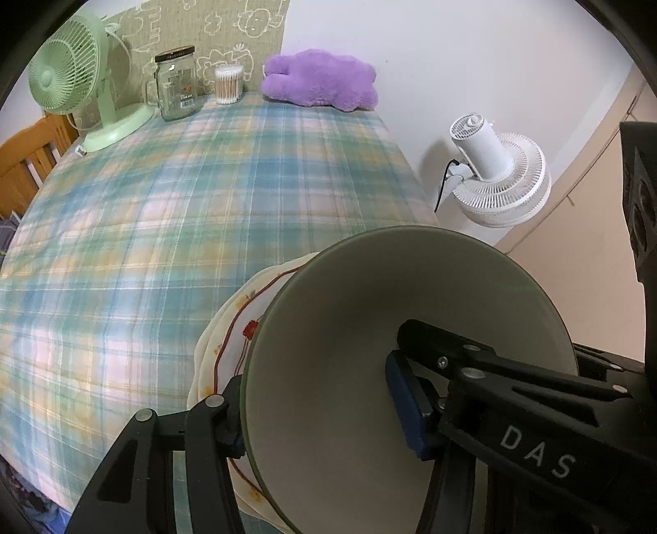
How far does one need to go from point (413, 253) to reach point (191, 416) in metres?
0.10

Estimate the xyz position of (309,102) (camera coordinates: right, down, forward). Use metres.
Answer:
(-0.041, -0.342, 0.375)

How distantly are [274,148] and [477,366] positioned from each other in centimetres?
34.1

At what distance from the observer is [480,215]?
49.7cm

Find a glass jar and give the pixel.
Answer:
(177, 84)

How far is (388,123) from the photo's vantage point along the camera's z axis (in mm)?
534

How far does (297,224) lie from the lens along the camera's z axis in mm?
245

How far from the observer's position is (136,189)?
229 millimetres

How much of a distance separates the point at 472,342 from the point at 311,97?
0.47 metres

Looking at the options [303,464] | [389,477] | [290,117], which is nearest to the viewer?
[303,464]

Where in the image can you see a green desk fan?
(78, 78)

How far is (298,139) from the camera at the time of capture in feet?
1.05

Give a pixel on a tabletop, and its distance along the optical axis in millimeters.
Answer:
(173, 230), 215 millimeters

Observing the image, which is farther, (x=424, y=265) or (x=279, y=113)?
(x=279, y=113)

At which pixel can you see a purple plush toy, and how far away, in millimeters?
(320, 80), 343 millimeters

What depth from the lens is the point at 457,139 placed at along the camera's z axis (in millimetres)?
419

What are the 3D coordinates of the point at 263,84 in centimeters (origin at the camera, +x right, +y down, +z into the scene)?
(-12.7, -37.7, 34.6)

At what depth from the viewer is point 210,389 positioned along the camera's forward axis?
0.13m

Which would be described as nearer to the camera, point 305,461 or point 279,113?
point 305,461

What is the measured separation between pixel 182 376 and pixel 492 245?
1.31 m

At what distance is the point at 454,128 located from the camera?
434 millimetres
